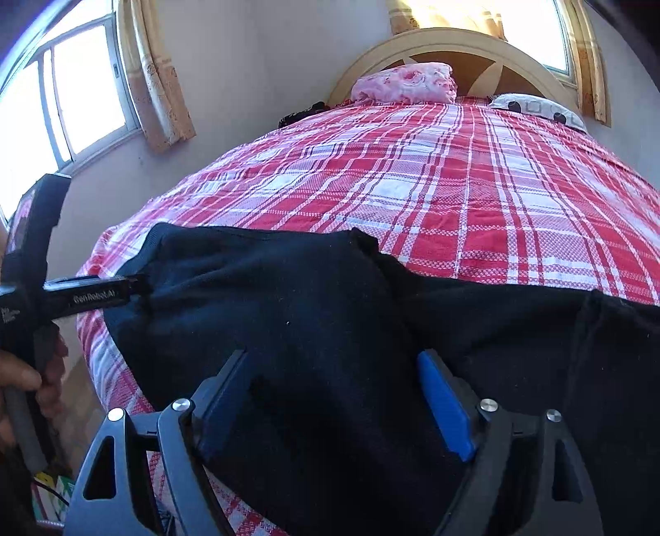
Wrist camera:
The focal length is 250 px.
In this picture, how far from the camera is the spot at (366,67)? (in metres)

1.277m

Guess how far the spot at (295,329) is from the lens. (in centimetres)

12.5cm

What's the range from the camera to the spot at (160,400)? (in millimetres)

113mm

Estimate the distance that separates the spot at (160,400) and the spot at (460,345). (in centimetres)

16.6cm

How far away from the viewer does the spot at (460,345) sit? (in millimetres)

106mm

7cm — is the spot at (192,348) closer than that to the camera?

No

